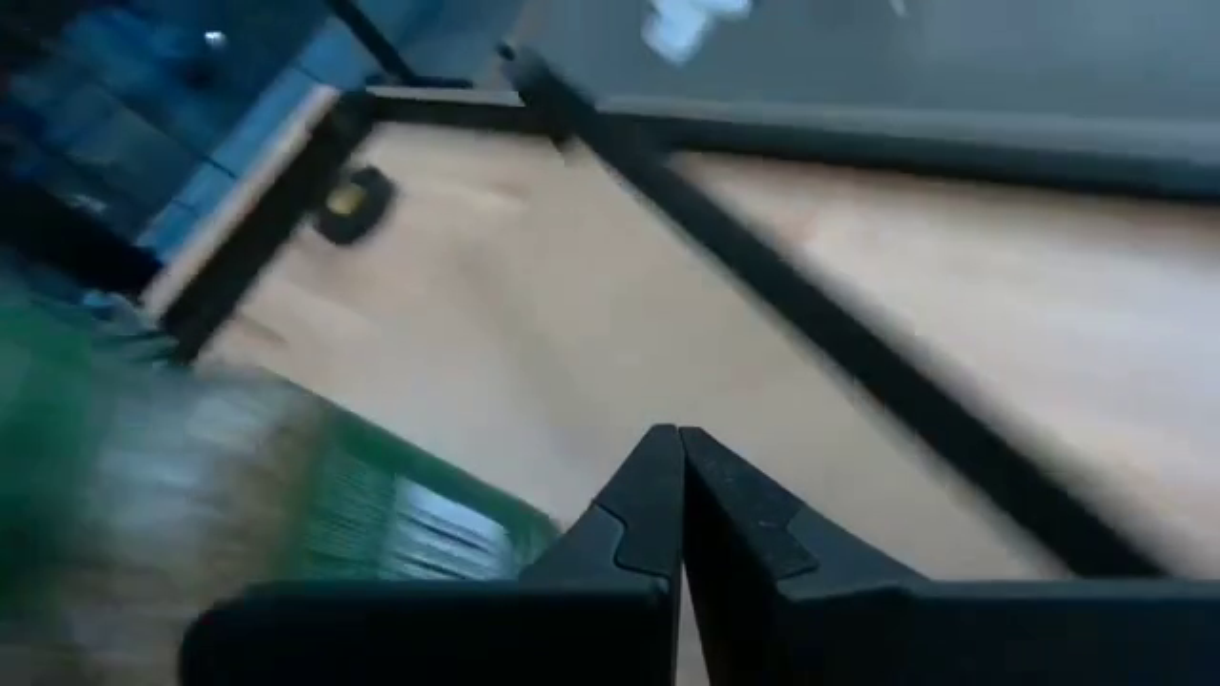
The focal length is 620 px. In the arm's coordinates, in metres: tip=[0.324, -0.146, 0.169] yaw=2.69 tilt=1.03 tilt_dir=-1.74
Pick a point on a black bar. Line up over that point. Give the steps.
Black bar: at (997, 467)
Spot straight below the gripper: (836, 626)
Error right in the image ≈ 0.071 m
Error up in the image ≈ 0.051 m
Image right, in the arm's axes = (cos(yaw), sin(yaw)) = (cos(2.69), sin(2.69)) = (-0.900, 0.436)
Image up, in the arm's axes = (-sin(yaw), cos(yaw)) = (-0.436, -0.900)
Move = error right · image right + error up · image up = 0.071 · (-0.900, 0.436) + 0.051 · (-0.436, -0.900) = (-0.086, -0.015) m
Goal = tip + move = (0.324, -0.146) + (-0.086, -0.015) = (0.238, -0.161) m
Distance to move = √((-0.086)² + (-0.015)²) = 0.087 m
Lined up already (within 0.02 m)? 0.087 ≥ 0.02, so no
